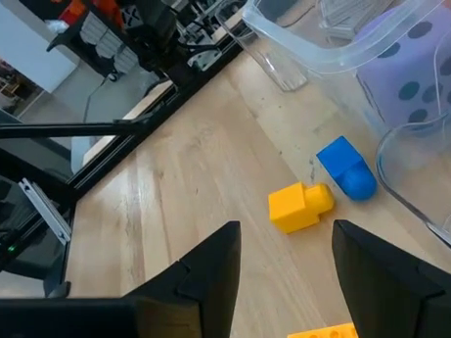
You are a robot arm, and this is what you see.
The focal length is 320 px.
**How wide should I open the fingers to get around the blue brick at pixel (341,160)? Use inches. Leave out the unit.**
1.2

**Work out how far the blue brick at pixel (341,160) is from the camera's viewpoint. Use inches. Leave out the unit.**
11.2

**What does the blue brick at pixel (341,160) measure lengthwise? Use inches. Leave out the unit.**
2.4

